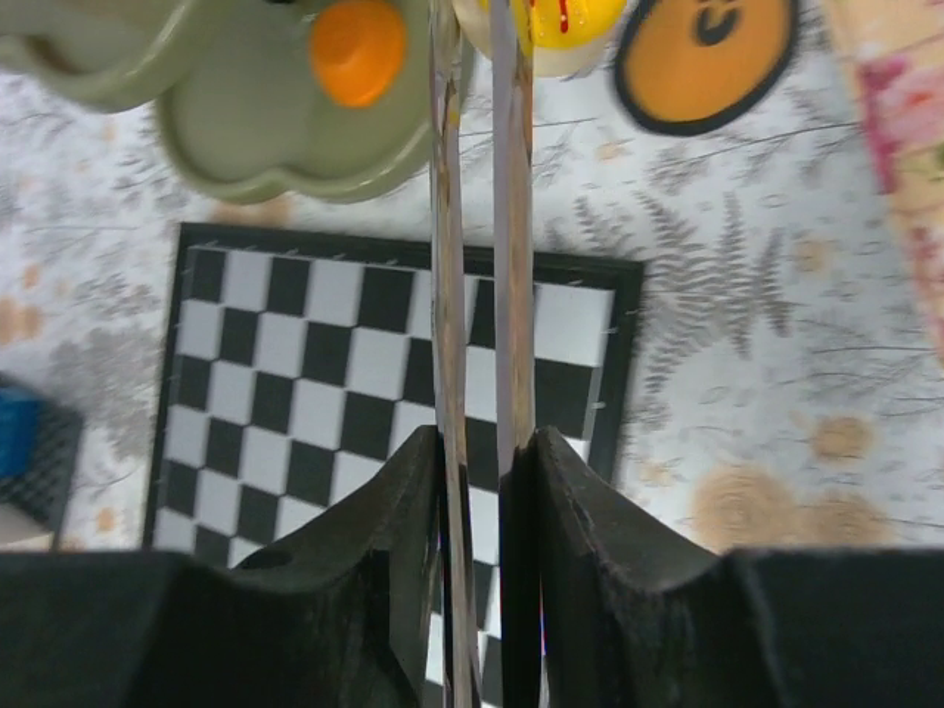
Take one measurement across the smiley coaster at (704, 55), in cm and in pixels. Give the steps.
Real span ≈ 7.9 cm
Opposite edges: (614, 67), (785, 67)
Apparent span = 785 - 614 = 171 px
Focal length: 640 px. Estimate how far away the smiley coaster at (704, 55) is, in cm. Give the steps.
Distance from the camera = focal length × real span / apparent span = 640 × 7.9 / 171 = 29.6 cm
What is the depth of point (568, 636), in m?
0.08
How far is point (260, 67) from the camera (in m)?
0.41
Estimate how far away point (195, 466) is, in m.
0.41
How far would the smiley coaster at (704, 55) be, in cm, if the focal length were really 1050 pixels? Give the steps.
Distance from the camera = focal length × real span / apparent span = 1050 × 7.9 / 171 = 48.5 cm
